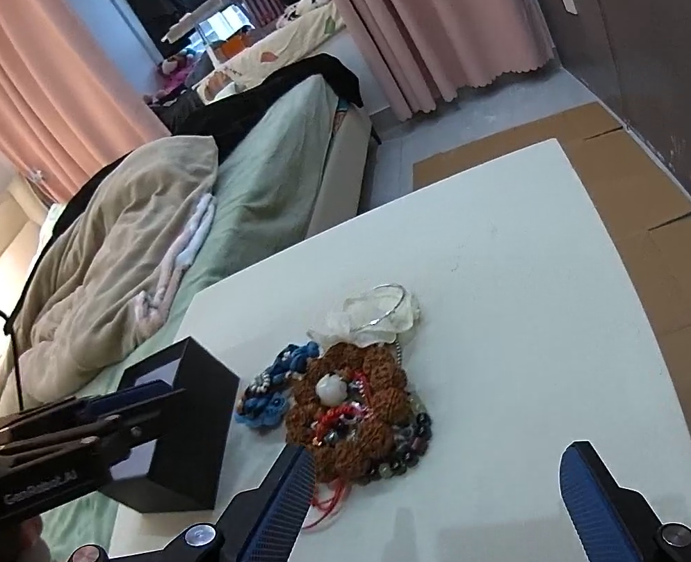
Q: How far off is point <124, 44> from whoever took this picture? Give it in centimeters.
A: 214.4
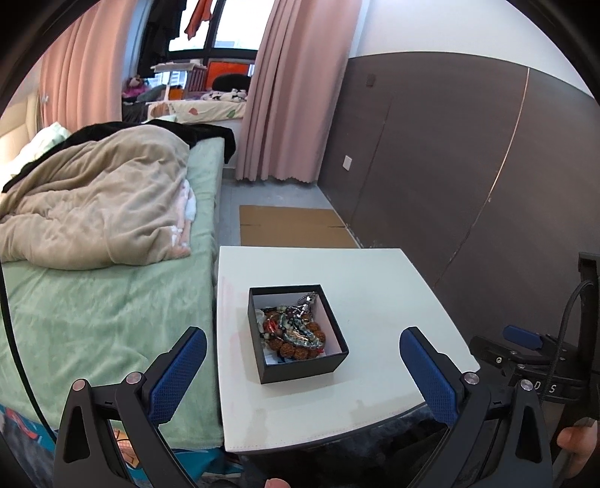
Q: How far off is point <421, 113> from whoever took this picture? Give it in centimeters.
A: 78.1
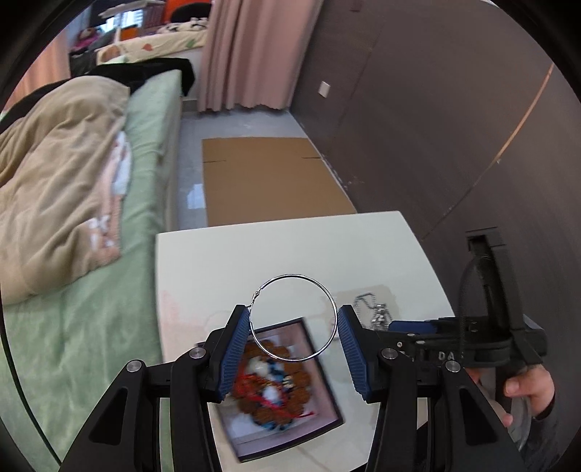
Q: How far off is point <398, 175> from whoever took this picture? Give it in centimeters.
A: 77.1
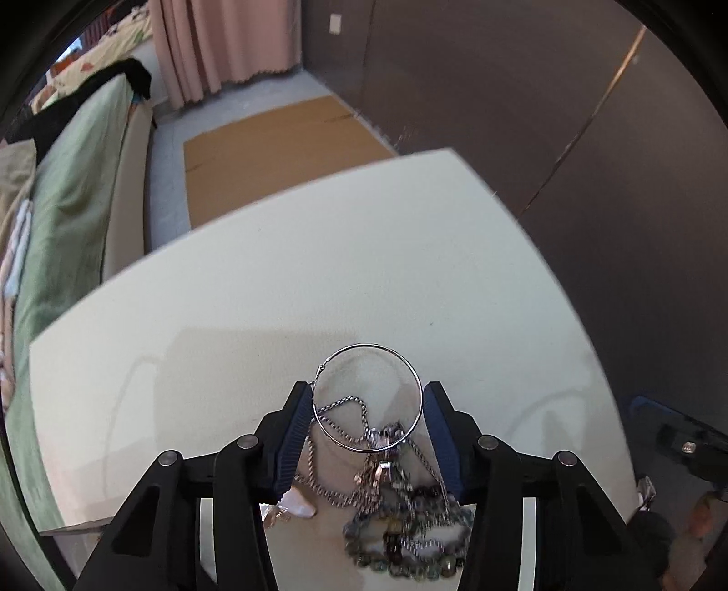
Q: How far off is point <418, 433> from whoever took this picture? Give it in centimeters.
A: 13.1
